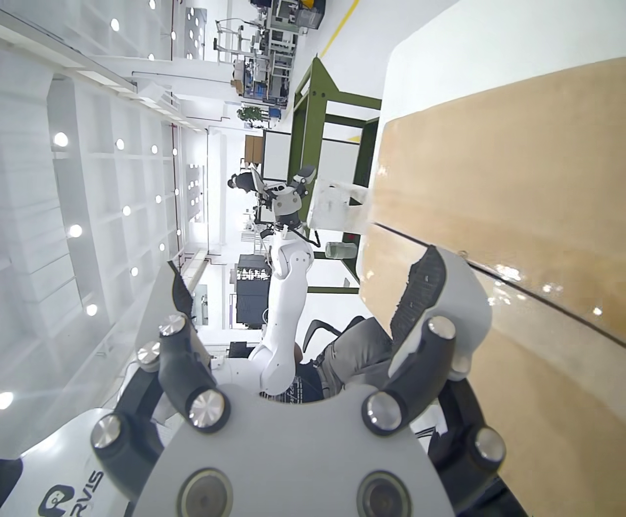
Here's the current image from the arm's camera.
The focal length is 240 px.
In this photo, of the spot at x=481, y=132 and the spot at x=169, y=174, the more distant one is the spot at x=169, y=174.
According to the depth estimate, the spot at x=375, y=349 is 76.1 cm from the camera.
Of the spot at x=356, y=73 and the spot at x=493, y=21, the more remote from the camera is the spot at x=356, y=73.
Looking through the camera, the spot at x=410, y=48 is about 45.0 cm away.
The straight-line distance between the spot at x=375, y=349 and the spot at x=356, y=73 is 222.2 cm.
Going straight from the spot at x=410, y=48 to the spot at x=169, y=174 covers 694.4 cm.
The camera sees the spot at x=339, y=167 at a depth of 173.9 cm.
